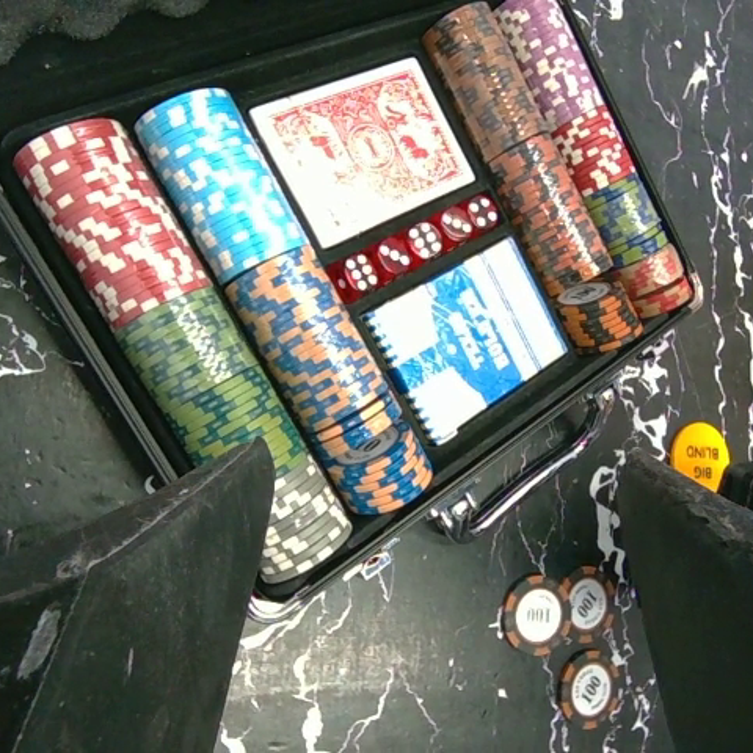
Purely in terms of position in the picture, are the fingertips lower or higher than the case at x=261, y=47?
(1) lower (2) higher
1
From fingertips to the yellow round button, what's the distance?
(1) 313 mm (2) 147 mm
1
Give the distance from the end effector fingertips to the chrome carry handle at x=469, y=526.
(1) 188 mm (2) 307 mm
1
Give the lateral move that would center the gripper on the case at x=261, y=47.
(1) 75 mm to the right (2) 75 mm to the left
2
